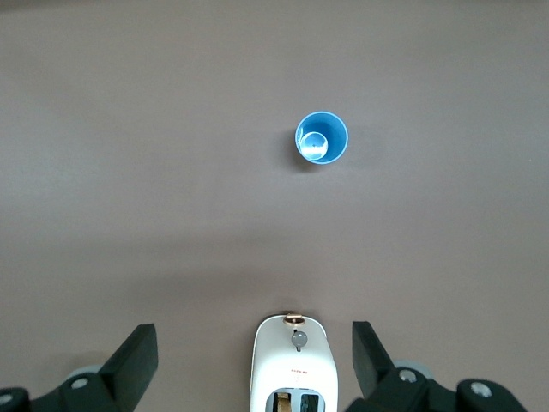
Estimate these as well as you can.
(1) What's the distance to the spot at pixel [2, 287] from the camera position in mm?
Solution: approx. 639 mm
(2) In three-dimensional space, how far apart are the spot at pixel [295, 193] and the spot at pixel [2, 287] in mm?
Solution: approx. 597 mm
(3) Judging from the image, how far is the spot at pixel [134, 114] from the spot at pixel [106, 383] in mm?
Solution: approx. 599 mm
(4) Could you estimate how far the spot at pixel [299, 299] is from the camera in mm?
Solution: approx. 643 mm
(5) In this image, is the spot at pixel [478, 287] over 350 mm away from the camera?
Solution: yes
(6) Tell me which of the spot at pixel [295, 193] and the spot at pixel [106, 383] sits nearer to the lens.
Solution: the spot at pixel [106, 383]
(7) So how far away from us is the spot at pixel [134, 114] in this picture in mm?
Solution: approx. 622 mm
